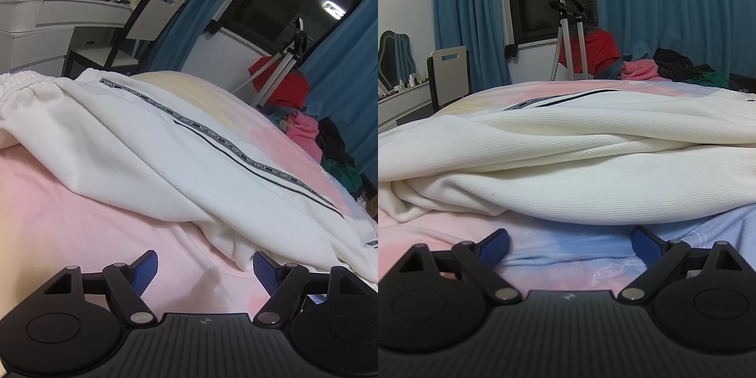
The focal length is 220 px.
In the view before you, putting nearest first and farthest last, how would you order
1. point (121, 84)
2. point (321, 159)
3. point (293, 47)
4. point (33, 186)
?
point (33, 186)
point (121, 84)
point (293, 47)
point (321, 159)

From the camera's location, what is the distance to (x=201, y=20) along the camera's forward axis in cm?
143.1

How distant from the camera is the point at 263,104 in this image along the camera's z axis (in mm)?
1351

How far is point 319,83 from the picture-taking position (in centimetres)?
135.1

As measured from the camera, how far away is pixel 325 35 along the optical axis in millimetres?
1193

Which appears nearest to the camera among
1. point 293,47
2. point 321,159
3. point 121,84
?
point 121,84

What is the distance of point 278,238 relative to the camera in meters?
0.213

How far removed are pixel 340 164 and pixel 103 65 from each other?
5.538ft

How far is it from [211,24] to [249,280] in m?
2.000

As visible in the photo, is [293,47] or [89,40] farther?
[89,40]

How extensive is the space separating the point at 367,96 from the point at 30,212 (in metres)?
2.054

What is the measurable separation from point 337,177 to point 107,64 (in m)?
1.591

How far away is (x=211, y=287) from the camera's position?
20.2cm

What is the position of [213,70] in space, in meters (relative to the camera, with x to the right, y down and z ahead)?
(0.201, -1.060, 1.725)

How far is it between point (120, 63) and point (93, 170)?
1385 millimetres

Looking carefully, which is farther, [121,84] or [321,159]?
[321,159]

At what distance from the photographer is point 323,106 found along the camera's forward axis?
1.425m

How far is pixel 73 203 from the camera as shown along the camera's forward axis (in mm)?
195

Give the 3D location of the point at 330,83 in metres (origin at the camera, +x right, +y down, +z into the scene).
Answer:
(1.087, -0.863, 1.309)

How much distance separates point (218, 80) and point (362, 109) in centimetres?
127.8

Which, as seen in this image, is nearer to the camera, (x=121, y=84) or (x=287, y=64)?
(x=121, y=84)

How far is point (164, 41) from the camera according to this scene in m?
1.627

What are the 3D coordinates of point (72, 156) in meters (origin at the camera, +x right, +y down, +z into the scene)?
(-0.121, -0.034, 0.201)
